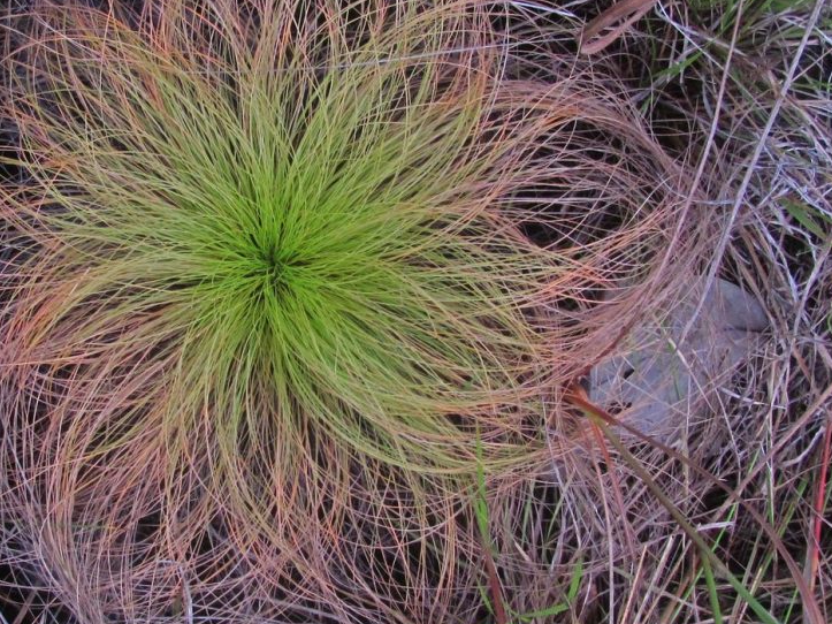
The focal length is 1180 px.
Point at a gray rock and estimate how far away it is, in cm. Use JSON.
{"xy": [680, 362], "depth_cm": 54.9}
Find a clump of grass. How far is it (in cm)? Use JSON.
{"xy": [292, 246], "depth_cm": 52.0}
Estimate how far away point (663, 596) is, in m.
0.552
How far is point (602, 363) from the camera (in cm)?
53.8
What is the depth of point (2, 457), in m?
0.541
